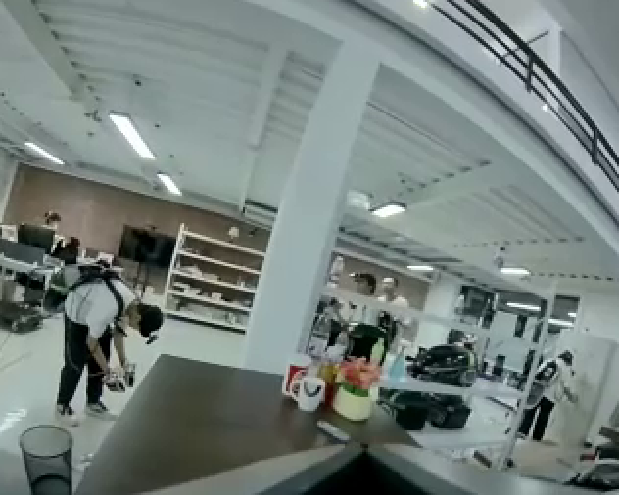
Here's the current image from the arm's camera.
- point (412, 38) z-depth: 1.39 meters
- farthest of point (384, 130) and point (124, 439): point (384, 130)
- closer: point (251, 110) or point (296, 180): point (296, 180)
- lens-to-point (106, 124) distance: 3.34 meters
